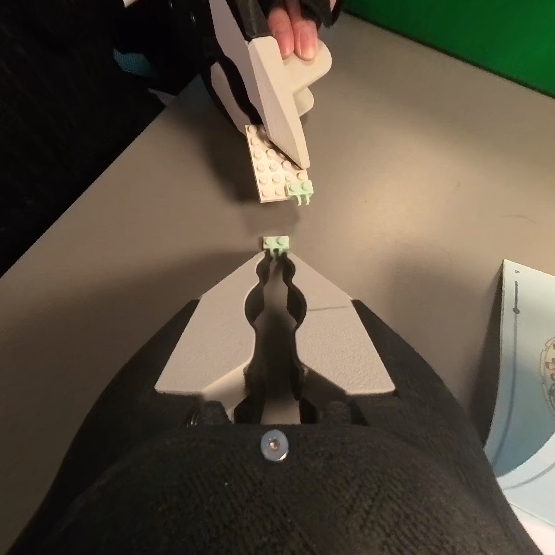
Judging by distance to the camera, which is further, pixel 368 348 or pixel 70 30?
pixel 70 30

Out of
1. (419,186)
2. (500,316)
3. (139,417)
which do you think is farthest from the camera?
(419,186)

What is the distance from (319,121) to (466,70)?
12.3cm

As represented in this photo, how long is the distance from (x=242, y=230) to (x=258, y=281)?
6.8cm

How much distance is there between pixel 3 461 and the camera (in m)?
0.133

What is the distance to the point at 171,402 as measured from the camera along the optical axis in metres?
0.062

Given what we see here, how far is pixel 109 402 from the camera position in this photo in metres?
0.062

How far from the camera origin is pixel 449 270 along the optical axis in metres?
0.147

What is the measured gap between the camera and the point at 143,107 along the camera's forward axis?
0.808 feet

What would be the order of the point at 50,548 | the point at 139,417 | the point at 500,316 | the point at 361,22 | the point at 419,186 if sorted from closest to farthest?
the point at 50,548 → the point at 139,417 → the point at 500,316 → the point at 419,186 → the point at 361,22

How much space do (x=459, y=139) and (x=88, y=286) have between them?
0.895 ft

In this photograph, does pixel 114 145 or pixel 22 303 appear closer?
pixel 22 303

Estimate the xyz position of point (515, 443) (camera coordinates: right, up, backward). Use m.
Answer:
(0.104, -0.073, -0.108)

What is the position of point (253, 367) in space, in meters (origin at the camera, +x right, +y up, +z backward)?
(-0.007, -0.026, -0.072)

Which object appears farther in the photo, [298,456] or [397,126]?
[397,126]

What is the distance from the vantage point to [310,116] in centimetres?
18.7

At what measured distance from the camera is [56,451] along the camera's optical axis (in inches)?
5.23

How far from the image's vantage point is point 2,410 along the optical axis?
0.460ft

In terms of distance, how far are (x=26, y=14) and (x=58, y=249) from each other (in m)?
0.137

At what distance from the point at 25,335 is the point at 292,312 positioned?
17.0 cm

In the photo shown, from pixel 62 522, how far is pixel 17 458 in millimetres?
148

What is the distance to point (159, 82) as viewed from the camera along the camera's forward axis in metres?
0.333

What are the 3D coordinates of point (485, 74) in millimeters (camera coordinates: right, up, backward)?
(159, 156, -187)
